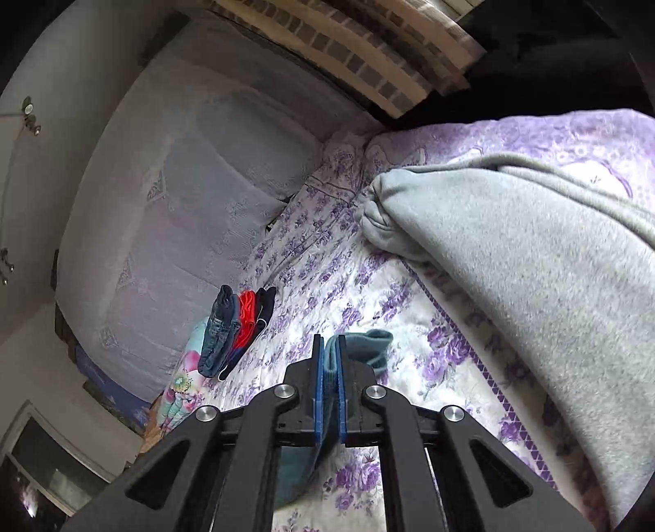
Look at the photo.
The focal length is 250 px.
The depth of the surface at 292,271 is 0.667 m.
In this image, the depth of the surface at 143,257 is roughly 0.885 m.
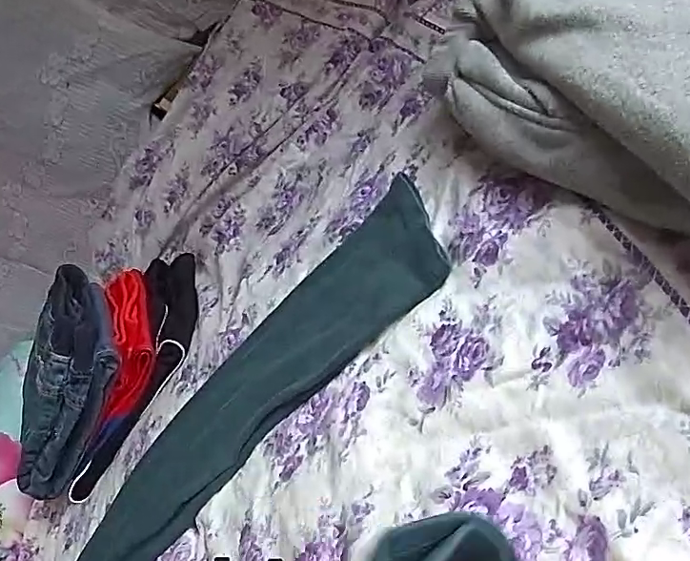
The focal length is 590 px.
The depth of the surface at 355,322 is 0.337 m.
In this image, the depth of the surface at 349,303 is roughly 0.355 m.
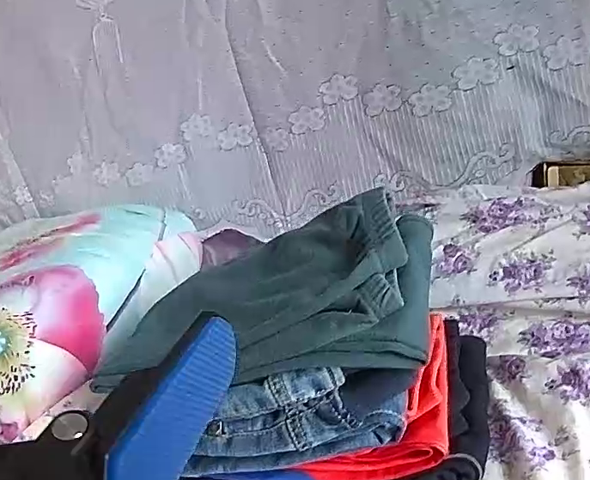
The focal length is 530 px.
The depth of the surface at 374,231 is 0.341 m.
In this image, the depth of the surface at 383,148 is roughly 0.623 m.
